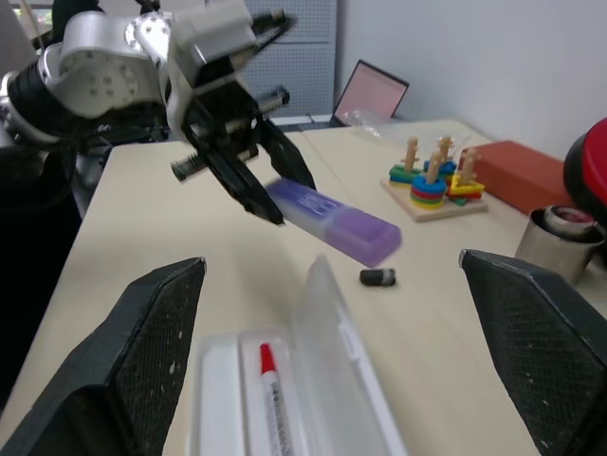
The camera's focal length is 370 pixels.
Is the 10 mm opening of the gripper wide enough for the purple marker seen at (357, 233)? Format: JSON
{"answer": false}
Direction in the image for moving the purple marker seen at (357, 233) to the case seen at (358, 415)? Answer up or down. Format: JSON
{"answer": "down"}
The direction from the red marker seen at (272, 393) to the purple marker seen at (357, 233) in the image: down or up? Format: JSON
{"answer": "up"}
